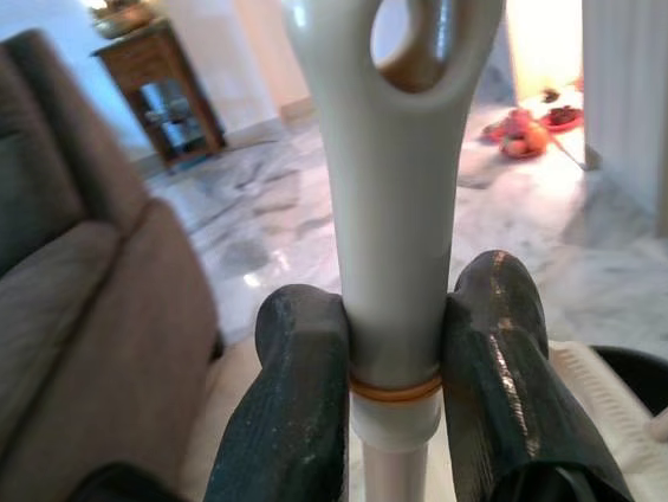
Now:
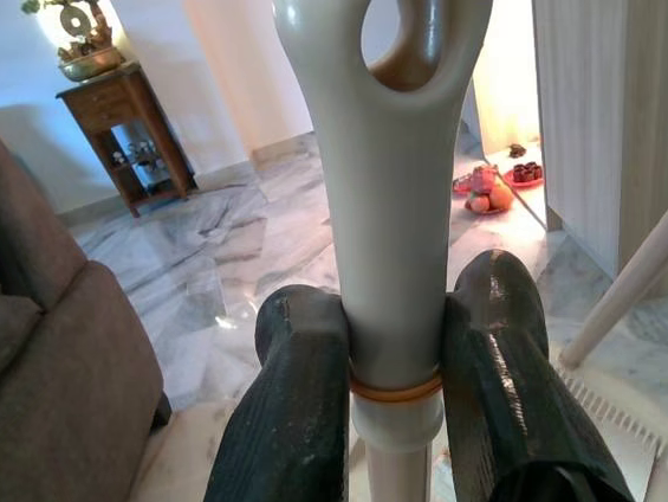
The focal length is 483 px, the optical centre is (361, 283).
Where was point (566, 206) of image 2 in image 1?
[606, 147]
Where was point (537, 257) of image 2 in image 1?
[573, 195]
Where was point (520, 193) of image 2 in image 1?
[556, 136]
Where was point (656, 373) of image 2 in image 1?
out of view
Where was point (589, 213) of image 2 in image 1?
[629, 147]
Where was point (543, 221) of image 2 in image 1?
[580, 162]
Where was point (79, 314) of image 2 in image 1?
[151, 243]
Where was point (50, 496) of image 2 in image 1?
[139, 401]
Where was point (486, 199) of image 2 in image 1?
[521, 142]
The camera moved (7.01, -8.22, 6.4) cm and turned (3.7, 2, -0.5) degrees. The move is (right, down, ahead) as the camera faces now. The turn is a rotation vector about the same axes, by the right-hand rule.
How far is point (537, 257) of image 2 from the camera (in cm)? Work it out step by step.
In image 1: (573, 195)
Lens distortion: small
With the camera's turn undone = (573, 195) rotated by (-3.7, -2, 0.5) degrees = (552, 230)
Parallax in y = 230 - 257 = -27 px
Pixels from centre = 230 - 283 = -53 px
Depth = (focal length × move down - pixels from centre × move ahead) / parallax = (483 × (-8.22) - (-53) × 6.4) / (-27) = (-3970.26 - (-339.2)) / (-27) = -3631.06 / (-27) = 134.5 cm
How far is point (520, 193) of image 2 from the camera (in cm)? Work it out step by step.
In image 1: (556, 136)
Lens distortion: small
With the camera's turn undone = (556, 136) rotated by (-3.7, -2, 0.5) degrees = (535, 173)
Parallax in y = 173 - 193 = -20 px
Pixels from centre = 173 - 283 = -110 px
Depth = (focal length × move down - pixels from centre × move ahead) / parallax = (483 × (-8.22) - (-110) × 6.4) / (-20) = (-3970.26 - (-704)) / (-20) = -3266.26 / (-20) = 163.3 cm
